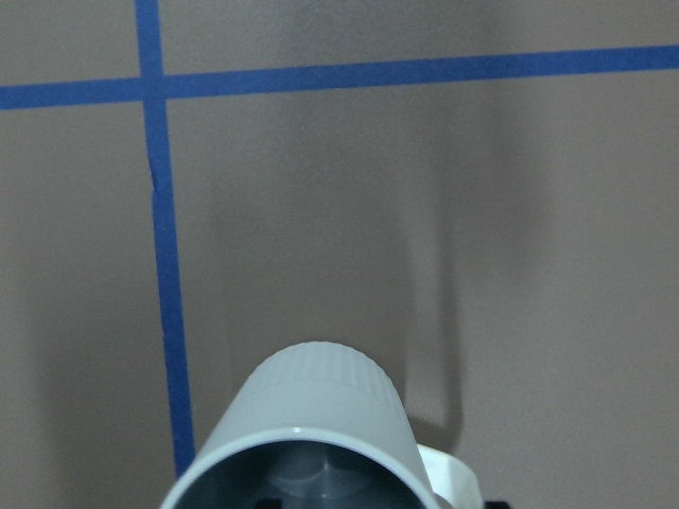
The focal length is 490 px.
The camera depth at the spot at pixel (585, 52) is 8.4 inches.
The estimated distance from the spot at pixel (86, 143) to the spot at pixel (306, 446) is 6.7 inches.
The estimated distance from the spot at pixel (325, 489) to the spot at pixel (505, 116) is 7.4 inches.
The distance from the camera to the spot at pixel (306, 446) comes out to 9.0 inches.
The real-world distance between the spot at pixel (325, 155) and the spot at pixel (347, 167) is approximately 0.4 inches.
